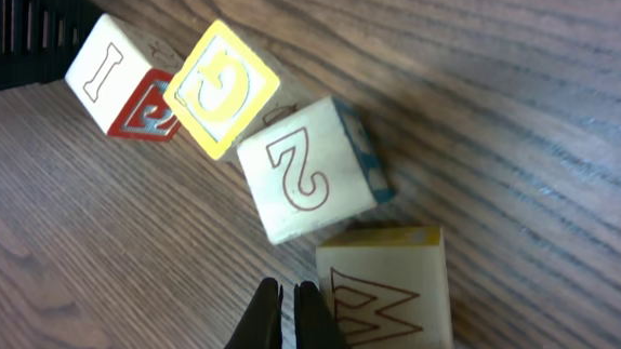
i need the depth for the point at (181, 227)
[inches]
5.5 inches

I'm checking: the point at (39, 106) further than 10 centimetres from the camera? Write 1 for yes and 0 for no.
1

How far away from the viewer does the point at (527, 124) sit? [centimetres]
9.8 centimetres

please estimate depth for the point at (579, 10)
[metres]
0.093 metres

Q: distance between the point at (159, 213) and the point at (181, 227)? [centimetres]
1.3 centimetres

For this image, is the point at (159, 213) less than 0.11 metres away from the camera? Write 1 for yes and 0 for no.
0

